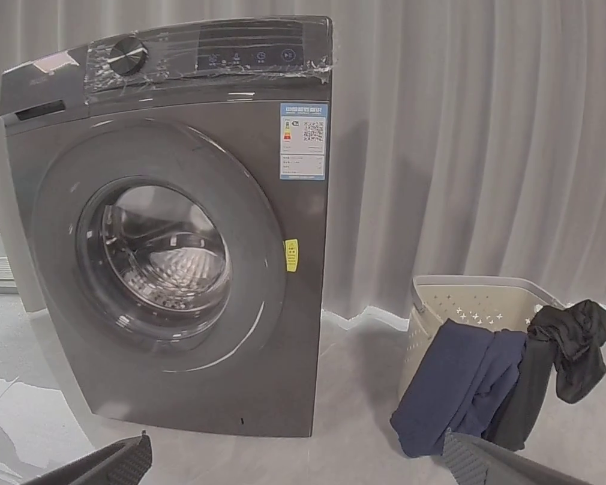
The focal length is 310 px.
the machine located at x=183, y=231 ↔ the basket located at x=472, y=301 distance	74 cm
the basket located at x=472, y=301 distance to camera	78 cm
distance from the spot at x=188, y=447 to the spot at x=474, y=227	112 cm
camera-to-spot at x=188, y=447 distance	62 cm
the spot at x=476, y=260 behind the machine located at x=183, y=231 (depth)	59 cm
